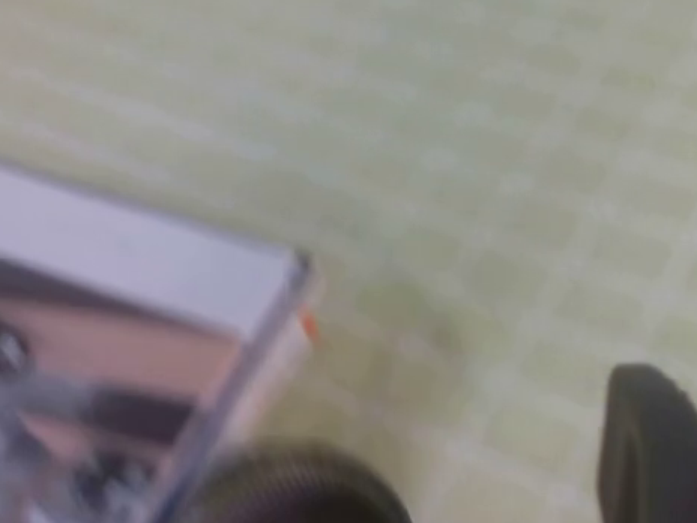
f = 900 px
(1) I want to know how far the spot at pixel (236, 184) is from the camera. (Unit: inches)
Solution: 20.3 in.
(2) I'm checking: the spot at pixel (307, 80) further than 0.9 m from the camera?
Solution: No.
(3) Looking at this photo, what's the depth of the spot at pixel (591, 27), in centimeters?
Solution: 55.1 cm.
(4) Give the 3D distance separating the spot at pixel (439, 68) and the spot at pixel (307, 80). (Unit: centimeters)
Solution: 8.1 cm.
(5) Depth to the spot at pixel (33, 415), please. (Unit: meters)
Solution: 0.369 m.
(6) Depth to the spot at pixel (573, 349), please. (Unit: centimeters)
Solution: 42.4 cm.
